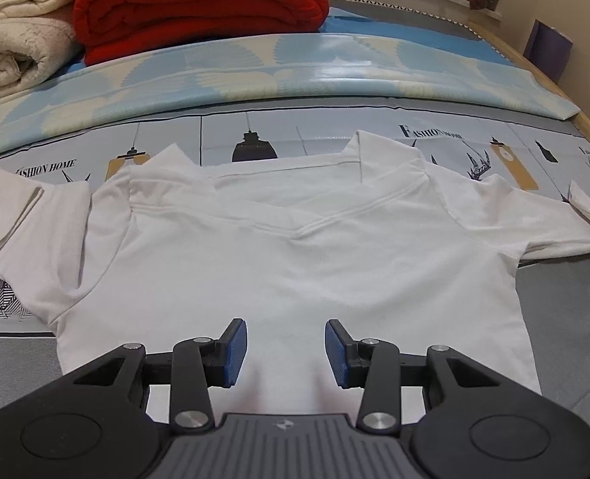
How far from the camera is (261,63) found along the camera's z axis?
21.28 inches

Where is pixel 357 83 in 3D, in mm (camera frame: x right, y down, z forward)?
(113, -278, 513)

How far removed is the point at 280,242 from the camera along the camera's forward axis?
32.1 centimetres

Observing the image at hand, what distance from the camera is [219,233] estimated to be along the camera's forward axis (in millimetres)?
322

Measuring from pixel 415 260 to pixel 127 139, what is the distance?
40.7cm

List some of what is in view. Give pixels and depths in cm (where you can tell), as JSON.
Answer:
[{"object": "printed bed sheet", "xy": [340, 134], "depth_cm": 43.6}, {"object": "pale blue patterned cover", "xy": [297, 70], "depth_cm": 52.9}, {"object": "folded red blanket", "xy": [198, 10], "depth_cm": 52.5}, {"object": "white short-sleeved shirt", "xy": [288, 254], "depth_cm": 30.8}, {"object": "cream blanket", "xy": [4, 35]}]

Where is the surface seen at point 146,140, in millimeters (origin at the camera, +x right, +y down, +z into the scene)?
(-207, -140, 399)

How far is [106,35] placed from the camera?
50.3cm

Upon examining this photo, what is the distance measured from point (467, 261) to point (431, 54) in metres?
0.641

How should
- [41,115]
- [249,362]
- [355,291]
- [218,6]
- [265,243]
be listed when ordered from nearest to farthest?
[249,362] → [355,291] → [265,243] → [41,115] → [218,6]

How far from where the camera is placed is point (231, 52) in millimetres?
557

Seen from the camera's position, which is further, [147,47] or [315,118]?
[147,47]

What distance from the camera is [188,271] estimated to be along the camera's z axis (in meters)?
0.292

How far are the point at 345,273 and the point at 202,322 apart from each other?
0.136m

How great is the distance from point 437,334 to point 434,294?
42mm

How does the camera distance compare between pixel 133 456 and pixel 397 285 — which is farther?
pixel 397 285

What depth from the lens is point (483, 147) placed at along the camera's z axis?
18.64 inches

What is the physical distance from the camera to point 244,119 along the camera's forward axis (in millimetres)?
440
